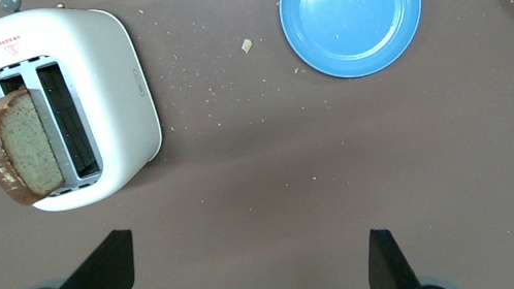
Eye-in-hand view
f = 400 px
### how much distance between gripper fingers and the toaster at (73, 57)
It measures 339mm.

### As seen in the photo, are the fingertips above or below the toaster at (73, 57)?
In the photo, the fingertips are below the toaster at (73, 57).

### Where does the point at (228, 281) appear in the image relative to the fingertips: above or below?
In the image, the point at (228, 281) is below the fingertips.

